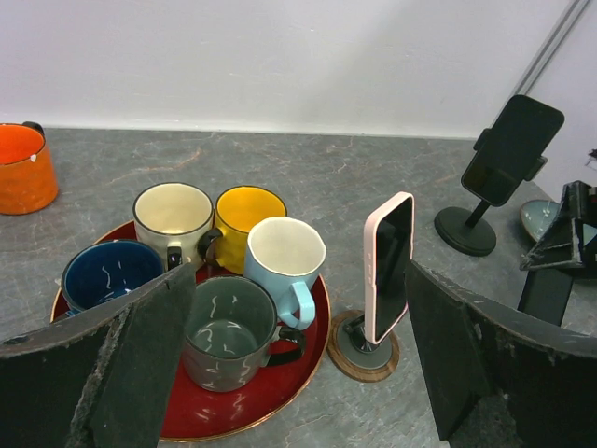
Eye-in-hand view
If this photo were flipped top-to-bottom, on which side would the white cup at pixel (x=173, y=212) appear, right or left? left
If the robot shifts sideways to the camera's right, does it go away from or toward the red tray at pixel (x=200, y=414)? away from
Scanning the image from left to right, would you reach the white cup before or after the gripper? before
